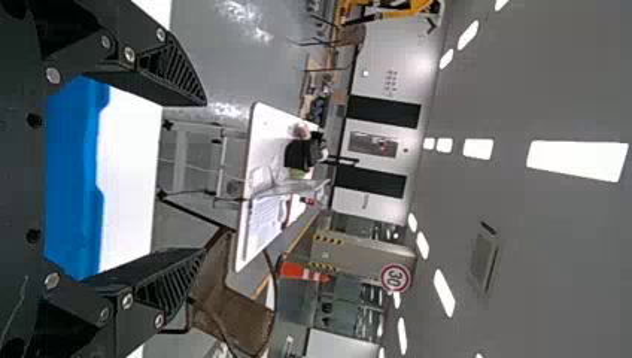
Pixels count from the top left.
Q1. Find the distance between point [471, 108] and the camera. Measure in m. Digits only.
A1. 5.566

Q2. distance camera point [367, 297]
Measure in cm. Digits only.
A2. 935.5

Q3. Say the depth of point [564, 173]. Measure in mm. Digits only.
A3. 2738

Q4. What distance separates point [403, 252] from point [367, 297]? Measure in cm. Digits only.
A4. 249.1

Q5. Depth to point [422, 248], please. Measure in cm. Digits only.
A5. 712.9

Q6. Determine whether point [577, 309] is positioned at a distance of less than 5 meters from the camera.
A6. yep

